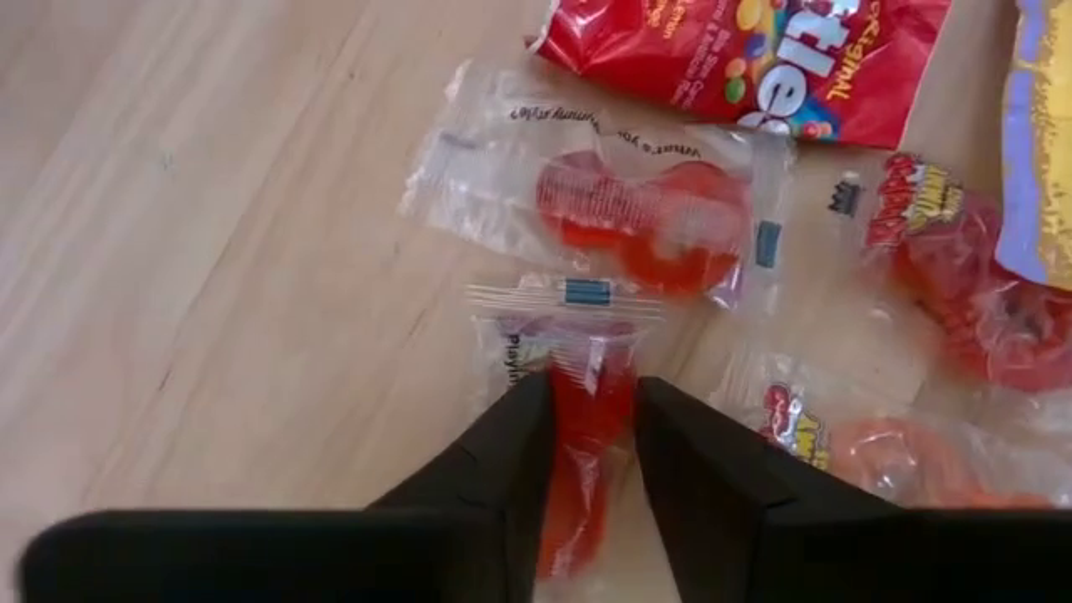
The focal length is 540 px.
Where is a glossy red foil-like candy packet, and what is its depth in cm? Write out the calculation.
Pixel: (801, 67)
Endpoints: (578, 74), (922, 74)
Size in the image = 922 - 578 = 344 px
Physical size ~ 5.7 cm
Depth = focal length * physical size / size in the image = 540 * 5.7 / 344 = 8.9 cm
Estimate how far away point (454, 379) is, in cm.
9.4
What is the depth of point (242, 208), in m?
0.10
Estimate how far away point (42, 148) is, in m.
0.10
